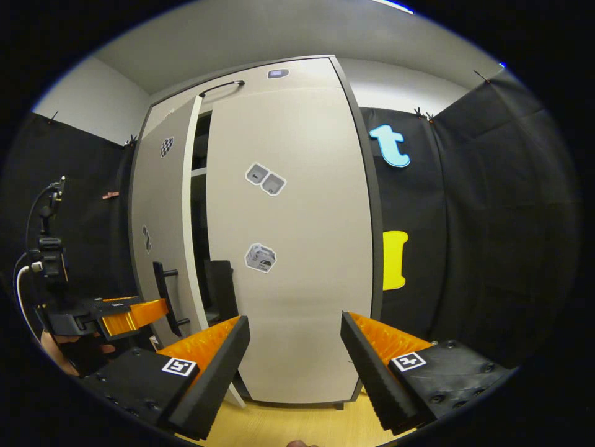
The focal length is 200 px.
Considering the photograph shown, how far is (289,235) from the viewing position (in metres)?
0.298

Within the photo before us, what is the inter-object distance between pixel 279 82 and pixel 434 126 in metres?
1.088

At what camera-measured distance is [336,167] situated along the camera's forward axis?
0.290 m

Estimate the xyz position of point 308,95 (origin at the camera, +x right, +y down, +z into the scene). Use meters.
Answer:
(0.024, -0.272, 0.302)

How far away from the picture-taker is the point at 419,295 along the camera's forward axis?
0.844 meters

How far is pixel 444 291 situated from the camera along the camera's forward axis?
2.618 ft

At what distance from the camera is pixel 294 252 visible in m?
0.296

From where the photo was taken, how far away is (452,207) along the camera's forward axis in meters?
0.796

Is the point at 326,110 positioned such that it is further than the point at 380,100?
No

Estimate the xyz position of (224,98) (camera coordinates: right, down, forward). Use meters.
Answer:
(-0.153, -0.311, 0.330)

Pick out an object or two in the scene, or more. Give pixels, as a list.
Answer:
- light wooden floor (294, 425)

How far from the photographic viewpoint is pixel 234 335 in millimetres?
106

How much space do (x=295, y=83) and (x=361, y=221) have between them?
0.336m

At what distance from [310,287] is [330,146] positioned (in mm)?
253

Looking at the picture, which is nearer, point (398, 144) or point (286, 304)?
point (286, 304)

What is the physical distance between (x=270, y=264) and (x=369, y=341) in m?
0.227

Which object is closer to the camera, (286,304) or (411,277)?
(286,304)

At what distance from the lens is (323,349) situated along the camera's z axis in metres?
0.287
